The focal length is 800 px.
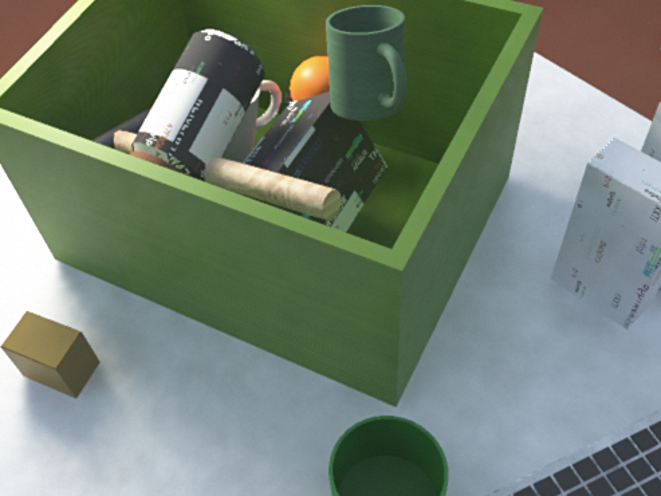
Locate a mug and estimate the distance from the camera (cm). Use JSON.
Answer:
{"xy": [366, 62], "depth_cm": 67.0}

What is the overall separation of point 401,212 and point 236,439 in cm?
30.0

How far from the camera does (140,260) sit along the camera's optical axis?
74.2cm

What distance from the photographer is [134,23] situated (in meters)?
0.818

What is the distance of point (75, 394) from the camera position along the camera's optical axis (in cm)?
74.1

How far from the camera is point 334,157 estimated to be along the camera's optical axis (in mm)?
736

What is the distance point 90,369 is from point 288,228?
11.75 inches

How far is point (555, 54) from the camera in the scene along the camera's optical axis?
192.2 cm

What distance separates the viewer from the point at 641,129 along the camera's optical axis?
912 millimetres

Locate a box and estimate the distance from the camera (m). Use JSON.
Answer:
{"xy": [625, 231], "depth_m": 0.682}

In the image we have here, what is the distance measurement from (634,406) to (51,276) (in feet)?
1.922

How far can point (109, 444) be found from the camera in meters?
0.718

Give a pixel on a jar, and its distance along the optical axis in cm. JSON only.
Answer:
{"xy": [200, 105], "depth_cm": 67.4}

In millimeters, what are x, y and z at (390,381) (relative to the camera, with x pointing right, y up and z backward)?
(52, -115, -691)

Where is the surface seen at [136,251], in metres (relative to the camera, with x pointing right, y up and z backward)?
(-0.180, -0.003, -0.730)

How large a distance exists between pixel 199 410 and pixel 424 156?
37.5cm

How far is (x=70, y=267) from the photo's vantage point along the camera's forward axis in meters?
0.839
